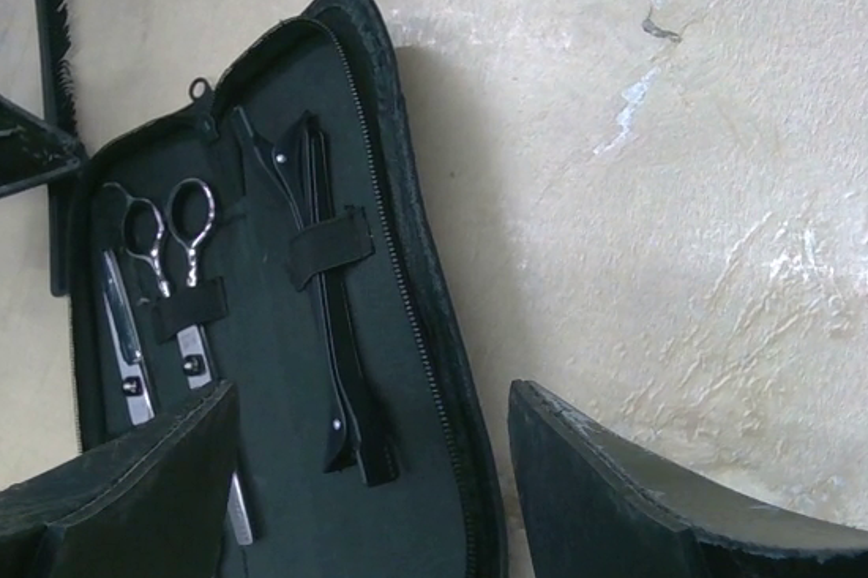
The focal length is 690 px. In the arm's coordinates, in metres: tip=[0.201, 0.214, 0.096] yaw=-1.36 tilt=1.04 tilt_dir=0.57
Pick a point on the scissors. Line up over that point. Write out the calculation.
Scissors: pixel (141, 209)
Where the gripper would land: (465, 395)
Offset right in the picture ≈ -0.157 m
Offset up in the picture ≈ 0.077 m
Picture right, in the arm's axes = (cos(yaw), sin(yaw)) = (cos(-1.36), sin(-1.36)) = (0.209, -0.978)
Picture up, in the arm's axes = (-sin(yaw), cos(yaw)) = (0.978, 0.209)
Move = offset right · picture right + offset up · picture up = -0.157 · (0.209, -0.978) + 0.077 · (0.978, 0.209) = (0.042, 0.170) m
New position = tip + move = (0.201, 0.214) + (0.042, 0.170) = (0.243, 0.384) m
Length of the move = √(0.042² + 0.170²) = 0.175 m
Lined up before moving (within 0.02 m)? 0.175 ≥ 0.02, so no
